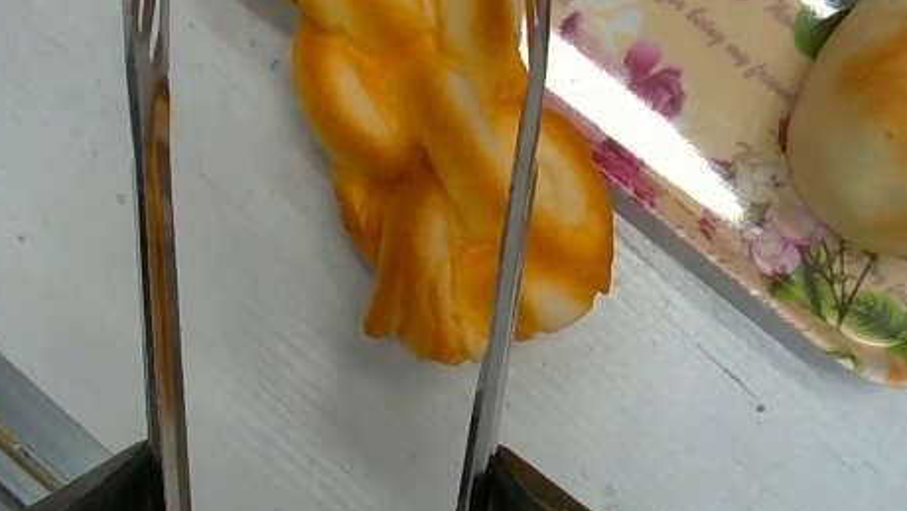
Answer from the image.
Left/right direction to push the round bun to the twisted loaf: left.
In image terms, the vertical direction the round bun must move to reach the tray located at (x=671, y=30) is up.
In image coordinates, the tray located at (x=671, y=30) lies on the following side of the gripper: right.
